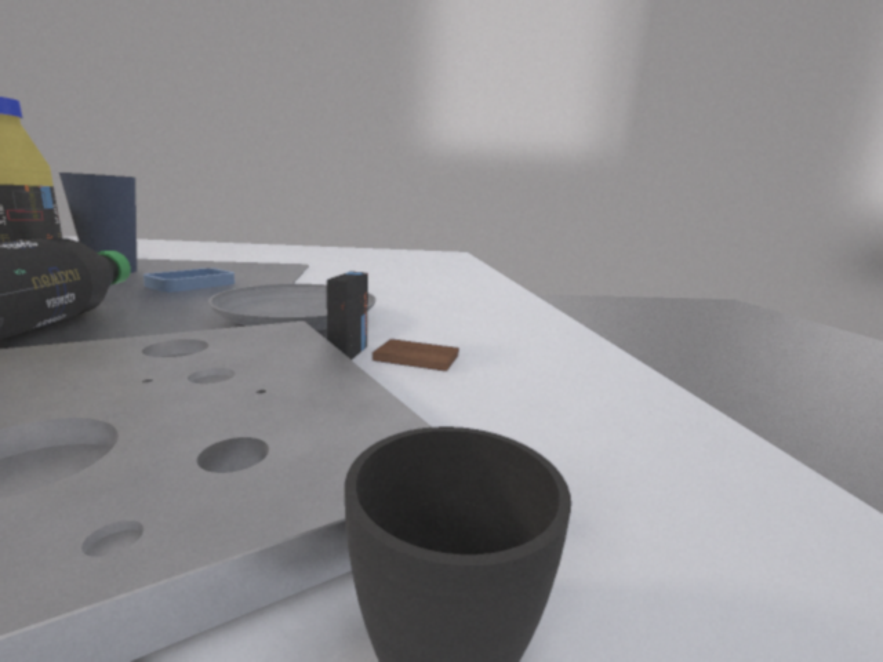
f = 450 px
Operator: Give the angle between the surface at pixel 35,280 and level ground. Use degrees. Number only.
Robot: 73
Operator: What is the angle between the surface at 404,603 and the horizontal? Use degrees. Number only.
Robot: 86
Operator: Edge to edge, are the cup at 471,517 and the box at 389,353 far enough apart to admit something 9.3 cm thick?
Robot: Yes
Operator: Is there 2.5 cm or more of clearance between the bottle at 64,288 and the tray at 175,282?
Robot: Yes
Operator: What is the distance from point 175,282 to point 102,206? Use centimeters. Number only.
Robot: 15.1
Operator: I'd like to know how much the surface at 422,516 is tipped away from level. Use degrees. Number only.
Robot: 80
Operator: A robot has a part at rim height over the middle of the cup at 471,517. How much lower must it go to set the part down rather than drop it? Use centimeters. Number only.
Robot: 4.4
